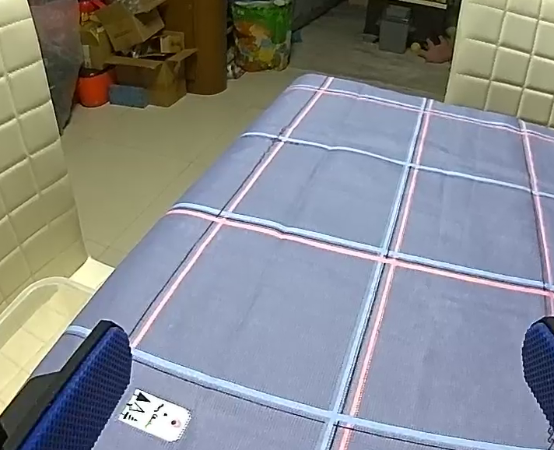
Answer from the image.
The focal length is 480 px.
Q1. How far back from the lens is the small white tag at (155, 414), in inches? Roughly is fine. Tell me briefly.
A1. The z-distance from the camera to the small white tag at (155, 414) is 12 in.

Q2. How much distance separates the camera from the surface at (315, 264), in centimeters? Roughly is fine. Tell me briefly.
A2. The surface at (315, 264) is at a depth of 41 cm.

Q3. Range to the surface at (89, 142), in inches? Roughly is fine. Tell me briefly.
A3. The z-distance from the camera to the surface at (89, 142) is 83 in.

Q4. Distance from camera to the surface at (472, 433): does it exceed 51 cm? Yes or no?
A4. No

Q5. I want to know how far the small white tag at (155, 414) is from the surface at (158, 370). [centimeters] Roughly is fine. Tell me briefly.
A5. Going straight from the small white tag at (155, 414) to the surface at (158, 370) covers 4 cm.

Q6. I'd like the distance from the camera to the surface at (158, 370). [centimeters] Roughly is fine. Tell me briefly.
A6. The surface at (158, 370) has a depth from the camera of 32 cm.

